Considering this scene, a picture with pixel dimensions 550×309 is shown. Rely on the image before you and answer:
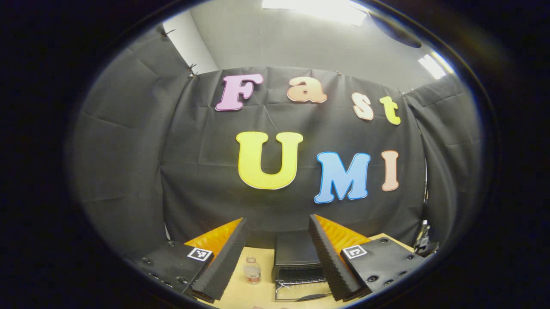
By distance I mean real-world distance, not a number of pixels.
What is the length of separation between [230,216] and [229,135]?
51.5 cm

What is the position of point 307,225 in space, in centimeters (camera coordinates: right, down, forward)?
(17.3, 42.1, 65.5)

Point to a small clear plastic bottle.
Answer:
[251, 270]

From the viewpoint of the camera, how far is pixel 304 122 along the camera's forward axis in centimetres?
74.4

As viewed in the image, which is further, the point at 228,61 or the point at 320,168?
the point at 228,61

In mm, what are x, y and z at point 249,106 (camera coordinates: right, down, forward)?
(-160, -353, 774)

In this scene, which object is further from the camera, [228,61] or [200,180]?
[228,61]

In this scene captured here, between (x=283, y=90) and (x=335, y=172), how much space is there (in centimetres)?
64.4

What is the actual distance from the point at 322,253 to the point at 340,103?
0.92 metres

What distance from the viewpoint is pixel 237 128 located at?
2.436 ft

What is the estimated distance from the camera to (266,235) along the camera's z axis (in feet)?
2.14

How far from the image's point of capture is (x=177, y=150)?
69.3 cm

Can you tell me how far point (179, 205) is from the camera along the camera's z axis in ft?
2.13

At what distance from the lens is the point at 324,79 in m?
0.79

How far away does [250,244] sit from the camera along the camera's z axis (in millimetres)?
660

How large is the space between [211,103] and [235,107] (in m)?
0.18

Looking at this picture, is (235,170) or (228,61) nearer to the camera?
(235,170)

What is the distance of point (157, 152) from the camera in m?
0.61
